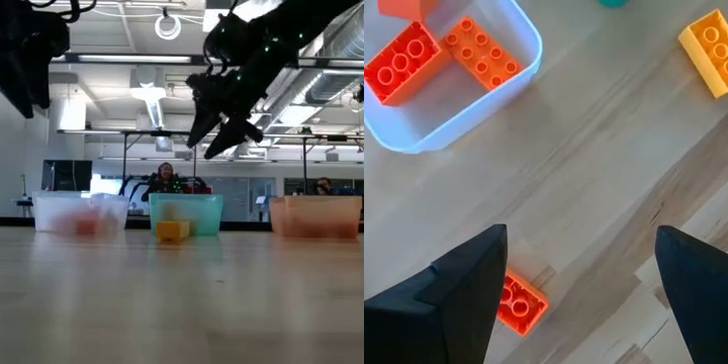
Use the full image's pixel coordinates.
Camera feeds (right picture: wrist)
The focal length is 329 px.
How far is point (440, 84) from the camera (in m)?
0.276
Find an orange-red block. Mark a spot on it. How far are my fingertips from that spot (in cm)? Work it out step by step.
Where the fingertips would meet: at (587, 242), depth ≈ 11.0 cm
Orange-red block: at (518, 299), depth ≈ 25.2 cm
Ahead = object depth - fingertip depth = 25.2 - 11.0 = 14.2 cm
Right of the fingertips ≈ -4.0 cm
Down from the fingertips ≈ 6.9 cm
Total distance = √(ahead² + right² + down²) = √(14.2² + (-4.0)² + 6.9²) = 16.3 cm
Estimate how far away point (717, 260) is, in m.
0.079
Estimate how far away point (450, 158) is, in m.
0.275
